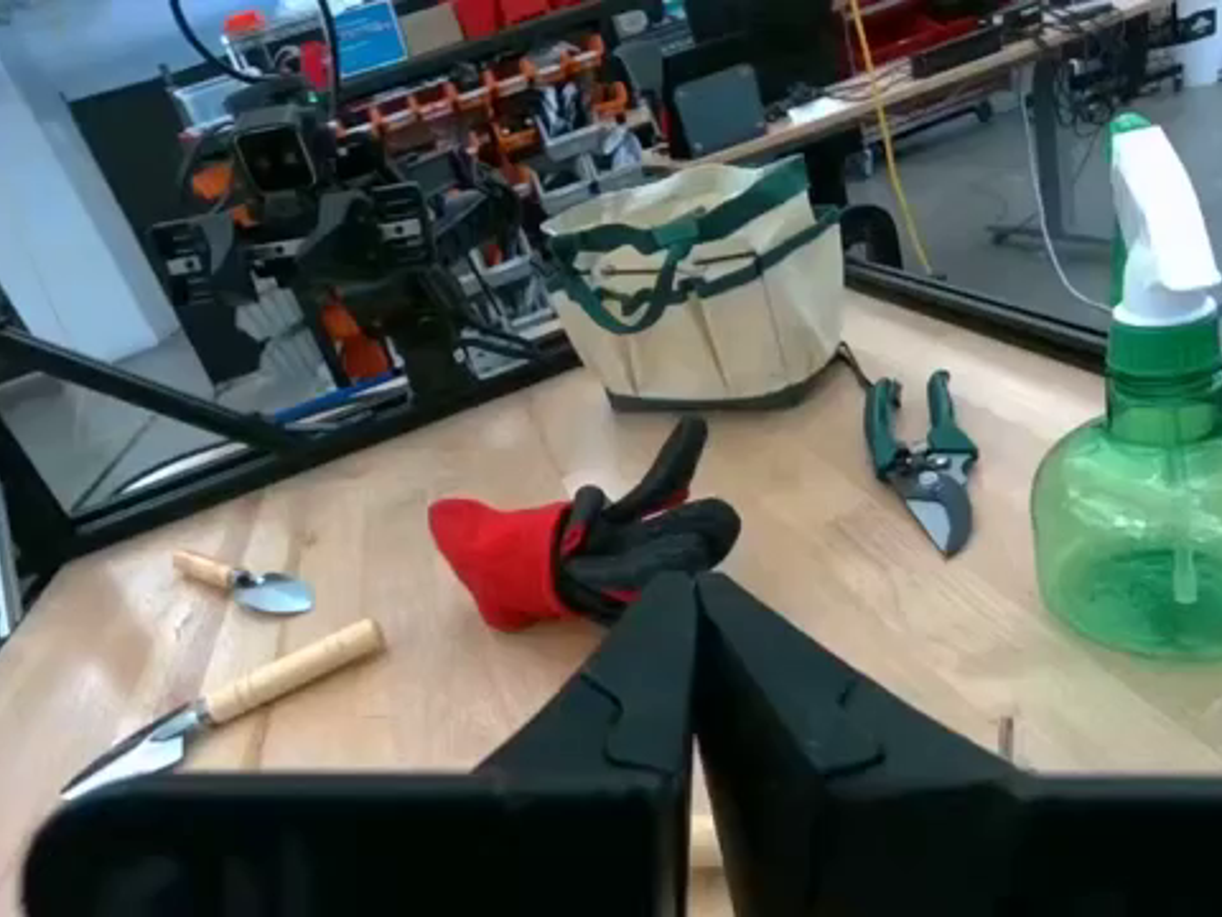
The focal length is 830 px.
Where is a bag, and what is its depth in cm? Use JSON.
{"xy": [698, 255], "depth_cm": 49.9}
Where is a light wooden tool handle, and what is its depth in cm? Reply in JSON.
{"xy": [355, 640], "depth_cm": 43.2}
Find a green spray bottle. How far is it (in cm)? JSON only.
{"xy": [1174, 492], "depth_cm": 26.6}
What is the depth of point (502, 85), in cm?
223.1
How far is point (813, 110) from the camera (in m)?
2.417
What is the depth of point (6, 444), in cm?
66.9
